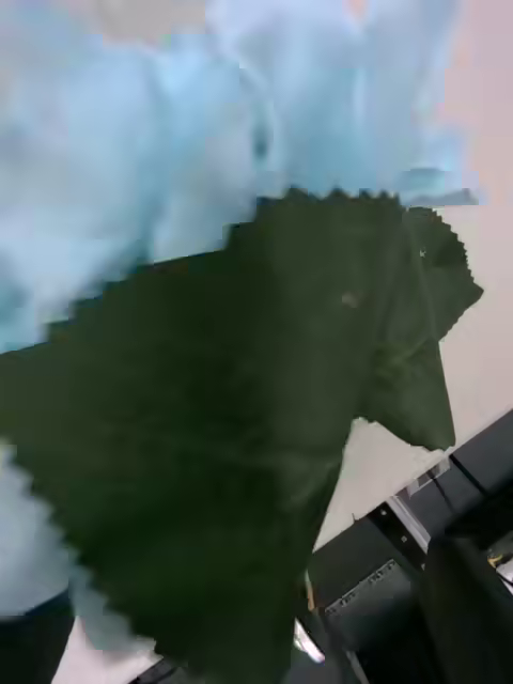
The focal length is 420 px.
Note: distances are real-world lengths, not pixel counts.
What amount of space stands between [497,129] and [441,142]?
2.7 cm

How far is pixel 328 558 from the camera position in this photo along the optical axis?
459mm

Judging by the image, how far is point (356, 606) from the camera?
407mm

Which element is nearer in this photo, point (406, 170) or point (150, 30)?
point (150, 30)

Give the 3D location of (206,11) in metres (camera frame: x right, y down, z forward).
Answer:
(-0.012, -0.086, 0.107)

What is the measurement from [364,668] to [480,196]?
17.24 inches

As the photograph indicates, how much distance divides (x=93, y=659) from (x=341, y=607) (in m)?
0.279

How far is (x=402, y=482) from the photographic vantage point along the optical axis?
0.811 ft

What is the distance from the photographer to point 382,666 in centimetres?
39.9

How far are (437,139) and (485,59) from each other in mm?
29

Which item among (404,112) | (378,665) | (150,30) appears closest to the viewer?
(150,30)

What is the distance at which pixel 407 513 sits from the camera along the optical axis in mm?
491

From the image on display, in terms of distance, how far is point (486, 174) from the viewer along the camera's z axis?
167 millimetres

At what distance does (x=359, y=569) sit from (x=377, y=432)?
0.932 ft

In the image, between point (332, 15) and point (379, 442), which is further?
point (379, 442)

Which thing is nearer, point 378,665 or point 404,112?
point 404,112

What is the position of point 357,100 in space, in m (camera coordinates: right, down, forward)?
(0.034, -0.079, 0.135)

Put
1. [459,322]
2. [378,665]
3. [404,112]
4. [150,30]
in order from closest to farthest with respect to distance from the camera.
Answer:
[150,30] < [404,112] < [459,322] < [378,665]

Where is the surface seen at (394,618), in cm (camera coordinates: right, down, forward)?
(14.2, 27.9, 41.9)

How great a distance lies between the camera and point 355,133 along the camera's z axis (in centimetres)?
14.0

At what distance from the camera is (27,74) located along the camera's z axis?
99 mm

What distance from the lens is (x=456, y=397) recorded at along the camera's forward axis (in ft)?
0.752
